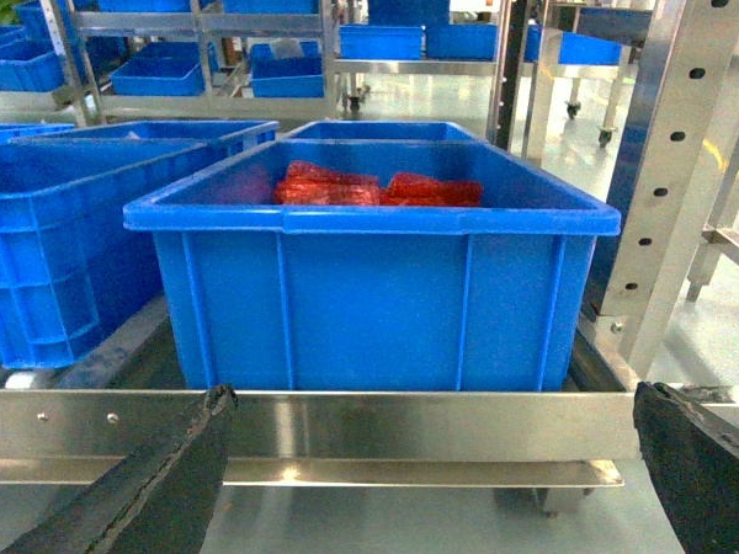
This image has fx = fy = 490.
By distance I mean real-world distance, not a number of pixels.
Q1. How far off is pixel (239,285) from pixel (155,456)?
A1. 30.5 centimeters

Q2. Give the depth of pixel (282,155) relative to the camera.
A2. 78.9 centimeters

Q3. I want to know how far pixel (707,16) is from the camera.
A3. 37.9 centimeters

Q4. Work out how far pixel (460,144) is from the camera's viewpoint.
A4. 80.1 centimeters

